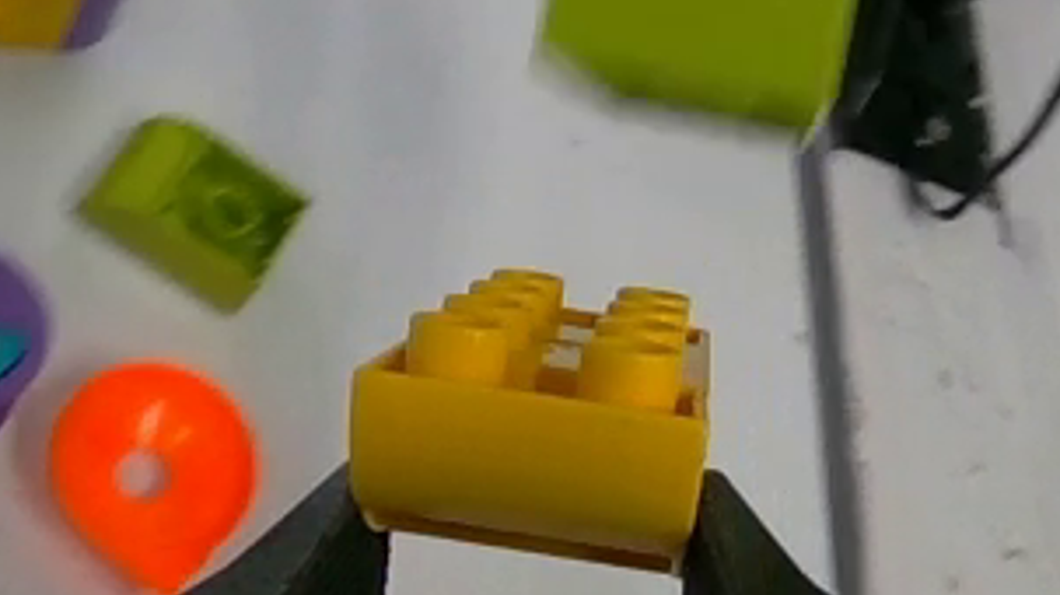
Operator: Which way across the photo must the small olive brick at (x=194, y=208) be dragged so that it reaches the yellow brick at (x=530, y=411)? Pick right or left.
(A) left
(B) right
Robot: (B) right
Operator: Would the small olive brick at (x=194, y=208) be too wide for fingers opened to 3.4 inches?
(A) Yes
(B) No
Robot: (B) No
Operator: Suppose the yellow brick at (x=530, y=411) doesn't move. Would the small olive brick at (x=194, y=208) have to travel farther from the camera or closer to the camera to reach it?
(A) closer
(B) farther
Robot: (A) closer
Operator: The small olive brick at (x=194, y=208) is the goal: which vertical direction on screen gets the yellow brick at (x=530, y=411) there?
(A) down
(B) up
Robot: (B) up
